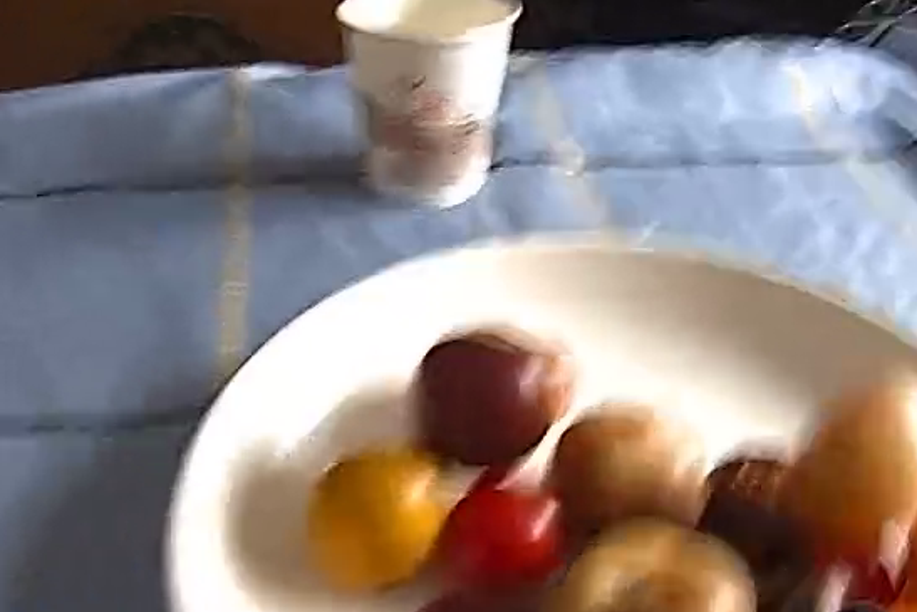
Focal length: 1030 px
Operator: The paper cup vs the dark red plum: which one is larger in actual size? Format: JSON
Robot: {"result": "paper cup"}
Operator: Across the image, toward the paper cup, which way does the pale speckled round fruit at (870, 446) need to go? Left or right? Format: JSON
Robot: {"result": "left"}
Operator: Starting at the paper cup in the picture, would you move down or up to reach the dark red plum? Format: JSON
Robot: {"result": "down"}
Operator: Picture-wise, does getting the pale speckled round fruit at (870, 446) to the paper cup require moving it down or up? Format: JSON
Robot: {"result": "up"}
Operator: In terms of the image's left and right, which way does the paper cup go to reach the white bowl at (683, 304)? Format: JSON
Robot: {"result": "right"}
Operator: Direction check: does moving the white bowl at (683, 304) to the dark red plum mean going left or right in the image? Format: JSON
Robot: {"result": "left"}
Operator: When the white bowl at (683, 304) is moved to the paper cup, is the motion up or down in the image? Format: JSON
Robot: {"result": "up"}
